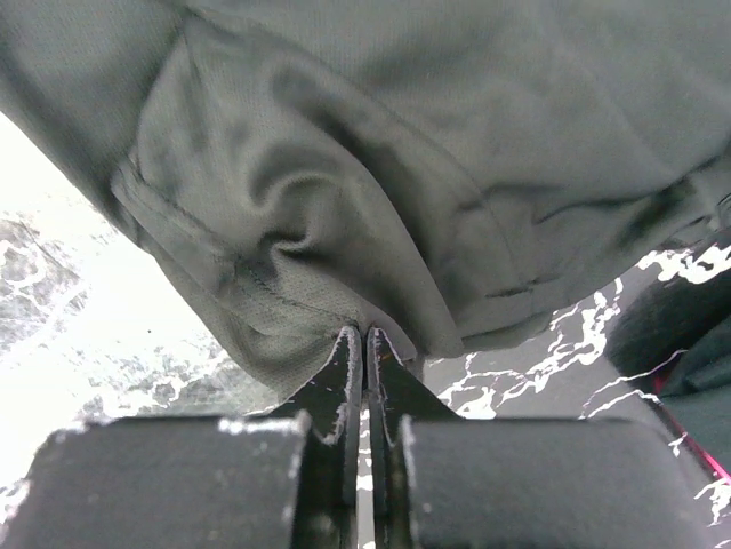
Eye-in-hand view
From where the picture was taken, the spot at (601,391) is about 24.2 centimeters away.
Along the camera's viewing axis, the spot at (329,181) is 16.6 centimeters out.
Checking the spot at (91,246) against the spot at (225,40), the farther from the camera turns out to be the spot at (91,246).
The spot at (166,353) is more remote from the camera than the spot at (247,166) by 4.6 centimeters.
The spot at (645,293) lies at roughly 22.4 centimeters from the camera.
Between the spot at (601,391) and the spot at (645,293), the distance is 5.8 centimeters.
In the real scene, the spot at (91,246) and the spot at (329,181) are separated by 10.6 centimeters, point to point.
